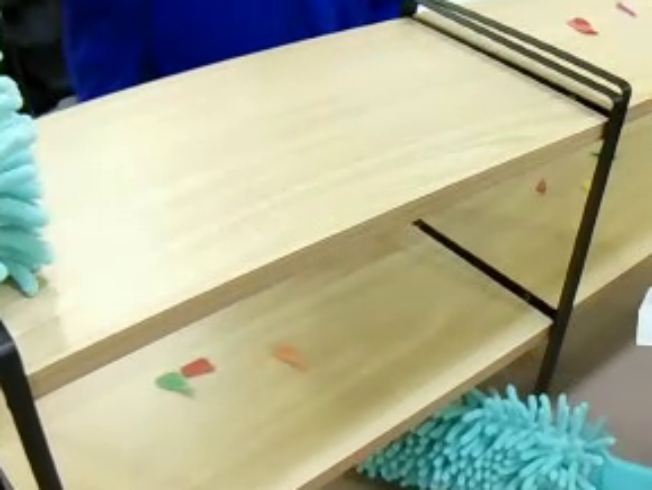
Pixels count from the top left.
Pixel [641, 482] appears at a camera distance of 566 mm.
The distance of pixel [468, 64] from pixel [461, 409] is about 266 mm.
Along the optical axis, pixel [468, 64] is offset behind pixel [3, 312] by 217 mm.
